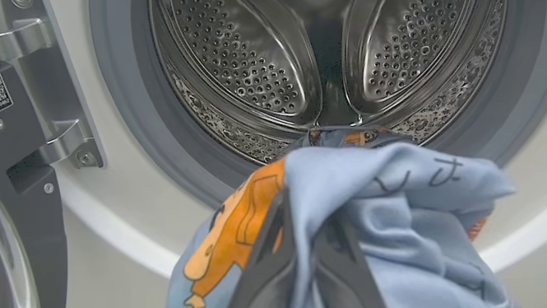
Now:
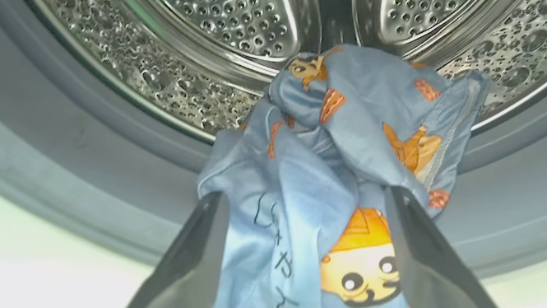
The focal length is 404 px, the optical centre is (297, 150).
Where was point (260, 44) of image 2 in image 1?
[278, 103]
